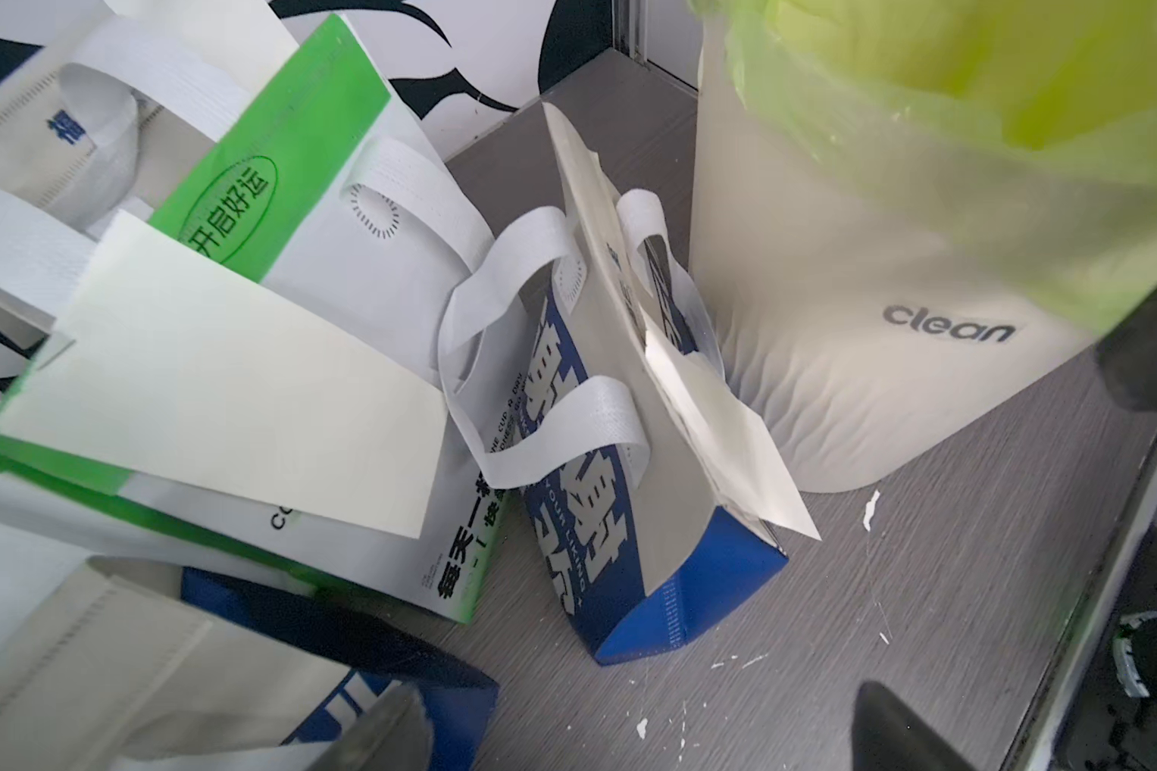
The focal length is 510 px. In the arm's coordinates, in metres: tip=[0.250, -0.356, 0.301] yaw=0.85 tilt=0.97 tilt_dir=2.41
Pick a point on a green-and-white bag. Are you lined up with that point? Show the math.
Green-and-white bag: pixel (296, 130)
Where the gripper would land if lowered vertically: (623, 720)
Offset right in the image ≈ -0.127 m
Offset up in the image ≈ 0.188 m
Image right, in the arm's axes = (cos(yaw), sin(yaw)) = (cos(0.85), sin(0.85)) = (0.660, 0.751)
Image up, in the arm's axes = (-sin(yaw), cos(yaw)) = (-0.751, 0.660)
Move = offset right · image right + offset up · image up = -0.127 · (0.660, 0.751) + 0.188 · (-0.751, 0.660) = (-0.225, 0.029) m
Target = tip + move = (0.250, -0.356) + (-0.225, 0.029) = (0.025, -0.327) m
Distance to move = √((-0.225)² + 0.029²) = 0.227 m
Lined up (within 0.02 m)? 0.227 ≥ 0.02, so no
